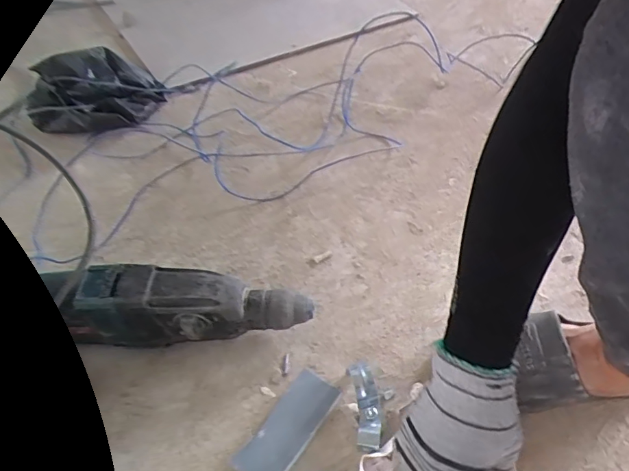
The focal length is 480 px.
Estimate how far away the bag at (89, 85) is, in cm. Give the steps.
Edges: (28, 114), (169, 90)
Physical span ≈ 25.8 cm
Apparent span = √((169 − 28)² + (114 − 90)²) = 143 px
Depth = focal length × physical span ÷ apparent span = 480 × 25.8 ÷ 143 = 86.6 cm
